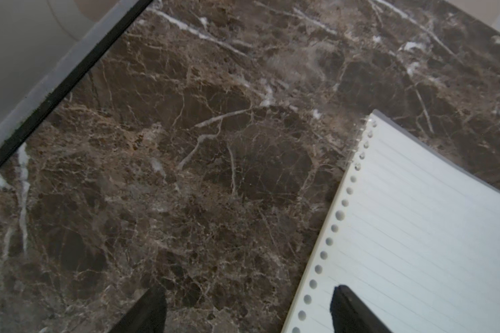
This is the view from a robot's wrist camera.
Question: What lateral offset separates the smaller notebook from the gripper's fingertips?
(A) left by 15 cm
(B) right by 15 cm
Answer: B

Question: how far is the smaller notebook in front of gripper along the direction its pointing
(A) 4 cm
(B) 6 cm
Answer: B

